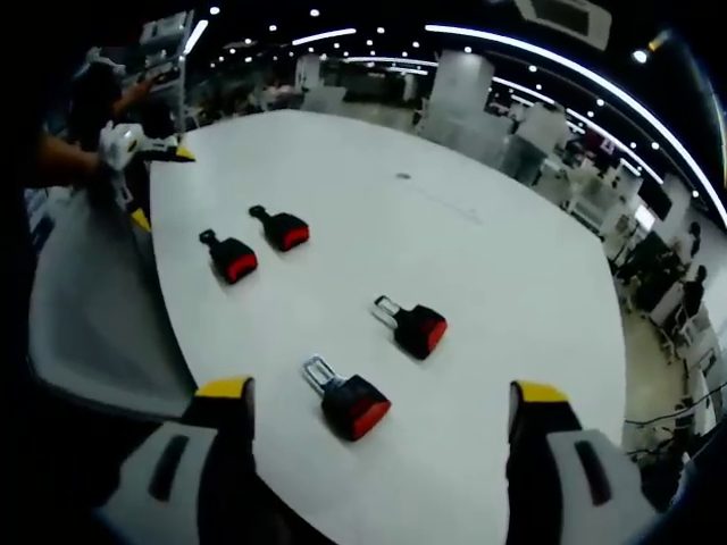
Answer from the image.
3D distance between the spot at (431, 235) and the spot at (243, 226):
334 millimeters
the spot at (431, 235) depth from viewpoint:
421 millimeters
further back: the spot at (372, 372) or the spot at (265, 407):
the spot at (372, 372)
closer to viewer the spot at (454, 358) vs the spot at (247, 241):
the spot at (454, 358)
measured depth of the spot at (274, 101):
3430 millimeters
